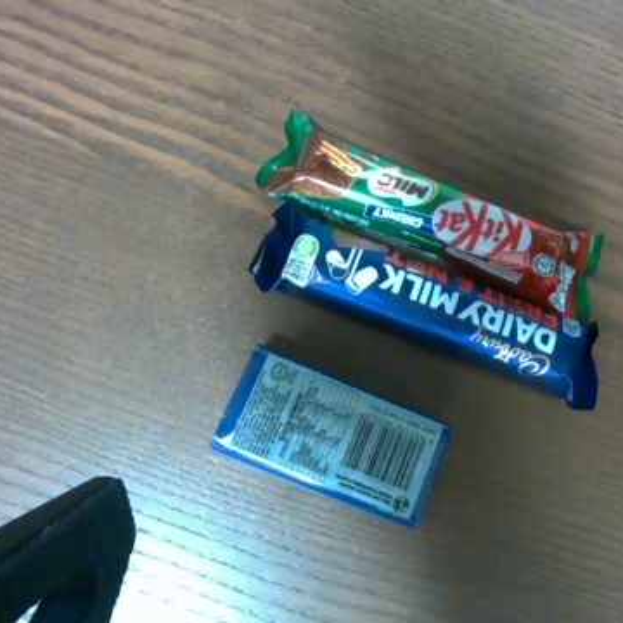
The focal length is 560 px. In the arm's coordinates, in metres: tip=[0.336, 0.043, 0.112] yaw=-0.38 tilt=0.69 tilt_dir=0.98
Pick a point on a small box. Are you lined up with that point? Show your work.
Small box: pixel (329, 431)
Going straight down, the gripper lands at: (328, 474)
Error right in the picture ≈ -0.001 m
Error up in the picture ≈ 0.015 m
Picture right, in the arm's axes = (cos(yaw), sin(yaw)) = (cos(-0.38), sin(-0.38)) = (0.929, -0.371)
Picture up, in the arm's axes = (-sin(yaw), cos(yaw)) = (0.371, 0.929)
Move = error right * picture right + error up * picture up = -0.001 * (0.929, -0.371) + 0.015 * (0.371, 0.929) = (0.005, 0.014) m
Goal = tip + move = (0.336, 0.043) + (0.005, 0.014) = (0.341, 0.057) m
Distance to move = sqrt(0.005^2 + 0.014^2) = 0.015 m
Lined up (within 0.02 m)? 0.015 < 0.02, so yes
